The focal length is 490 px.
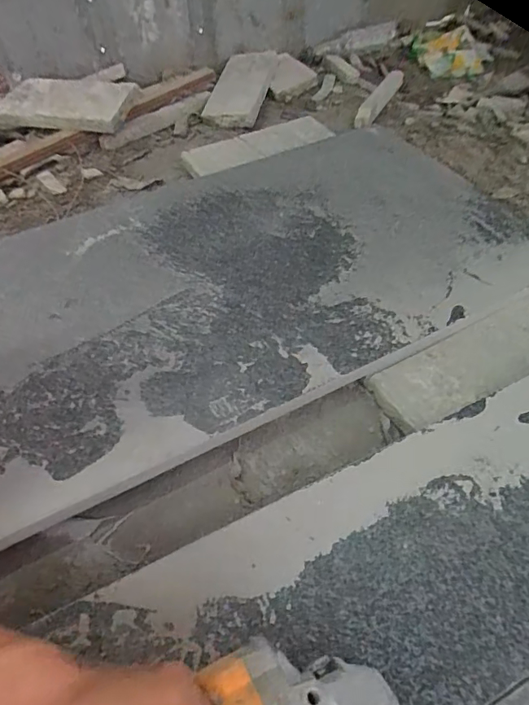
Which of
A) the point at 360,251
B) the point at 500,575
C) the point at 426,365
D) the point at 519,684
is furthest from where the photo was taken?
the point at 360,251

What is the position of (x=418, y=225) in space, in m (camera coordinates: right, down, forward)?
(0.189, -0.156, 0.606)

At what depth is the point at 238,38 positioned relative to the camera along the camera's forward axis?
4.044 feet

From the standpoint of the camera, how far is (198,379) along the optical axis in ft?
1.54

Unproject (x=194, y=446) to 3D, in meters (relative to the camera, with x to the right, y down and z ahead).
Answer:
(-0.060, 0.081, 0.423)

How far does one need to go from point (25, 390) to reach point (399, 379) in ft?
1.18

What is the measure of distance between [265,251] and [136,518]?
327 mm

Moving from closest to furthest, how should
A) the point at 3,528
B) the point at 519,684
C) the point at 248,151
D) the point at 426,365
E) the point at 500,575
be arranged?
the point at 519,684, the point at 500,575, the point at 3,528, the point at 426,365, the point at 248,151

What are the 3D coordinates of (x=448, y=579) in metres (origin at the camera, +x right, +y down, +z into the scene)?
(0.130, 0.160, 0.348)

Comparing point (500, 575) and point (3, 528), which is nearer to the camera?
point (500, 575)

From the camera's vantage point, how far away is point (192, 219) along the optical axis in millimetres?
639

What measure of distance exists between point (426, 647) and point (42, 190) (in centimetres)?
79.2

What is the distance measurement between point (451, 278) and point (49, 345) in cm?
43.4

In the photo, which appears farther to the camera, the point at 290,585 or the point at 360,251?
the point at 360,251

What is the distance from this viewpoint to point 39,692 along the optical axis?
0.23 meters

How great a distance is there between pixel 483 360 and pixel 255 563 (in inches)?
11.73

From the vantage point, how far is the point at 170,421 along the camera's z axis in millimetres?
443

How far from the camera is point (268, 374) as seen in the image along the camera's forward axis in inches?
18.53

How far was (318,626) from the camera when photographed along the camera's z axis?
1.093ft

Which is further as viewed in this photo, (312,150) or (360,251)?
(312,150)

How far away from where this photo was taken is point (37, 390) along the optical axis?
18.44 inches

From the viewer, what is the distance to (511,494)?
1.268 ft

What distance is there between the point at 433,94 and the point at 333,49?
0.25m
